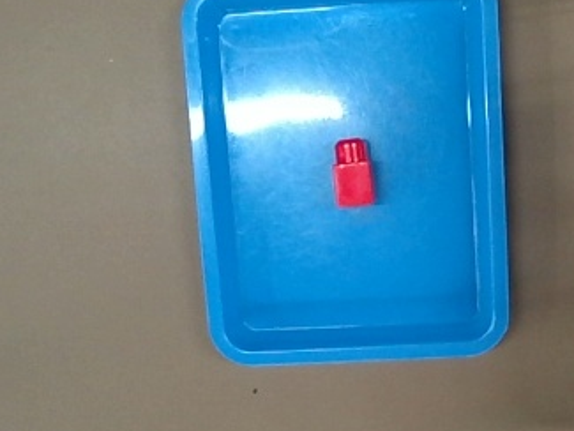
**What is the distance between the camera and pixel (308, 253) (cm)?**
Its depth is about 62.8cm.

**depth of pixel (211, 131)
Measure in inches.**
That's 24.1in.

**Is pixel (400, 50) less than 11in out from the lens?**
No.

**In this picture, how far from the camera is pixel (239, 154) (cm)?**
Roughly 62.8cm.

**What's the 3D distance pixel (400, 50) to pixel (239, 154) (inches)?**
They're about 6.7in apart.

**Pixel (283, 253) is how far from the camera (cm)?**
Maybe 63.2cm.

